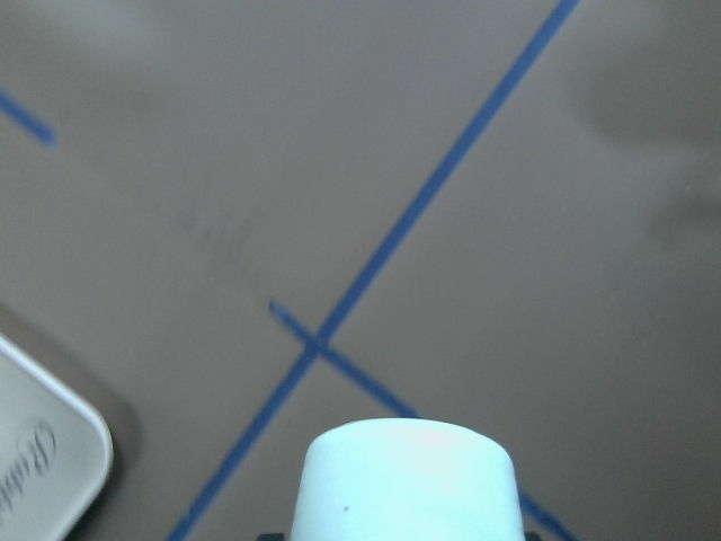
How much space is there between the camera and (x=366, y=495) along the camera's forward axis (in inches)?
4.77

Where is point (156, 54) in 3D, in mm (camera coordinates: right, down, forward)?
(-127, -136, 325)

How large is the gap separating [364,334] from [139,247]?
15.2 cm

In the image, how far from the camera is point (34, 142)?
12.77 inches

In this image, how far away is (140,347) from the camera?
13.00 inches

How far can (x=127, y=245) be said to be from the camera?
1.077 ft

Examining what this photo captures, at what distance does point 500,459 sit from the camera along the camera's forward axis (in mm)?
138

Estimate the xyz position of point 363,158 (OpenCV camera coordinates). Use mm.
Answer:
(1, -73, 332)

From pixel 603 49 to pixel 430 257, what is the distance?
0.567ft

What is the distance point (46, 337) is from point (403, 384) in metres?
0.23

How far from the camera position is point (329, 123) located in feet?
1.08

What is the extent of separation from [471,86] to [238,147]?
0.15 meters

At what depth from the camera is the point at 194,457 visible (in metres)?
0.33

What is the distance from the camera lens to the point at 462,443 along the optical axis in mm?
132

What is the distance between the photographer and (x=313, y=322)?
0.33 m

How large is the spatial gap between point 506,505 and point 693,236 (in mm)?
289

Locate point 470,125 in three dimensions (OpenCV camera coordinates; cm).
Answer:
(7.0, -9.4, 33.3)

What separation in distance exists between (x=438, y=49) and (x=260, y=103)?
4.62 inches
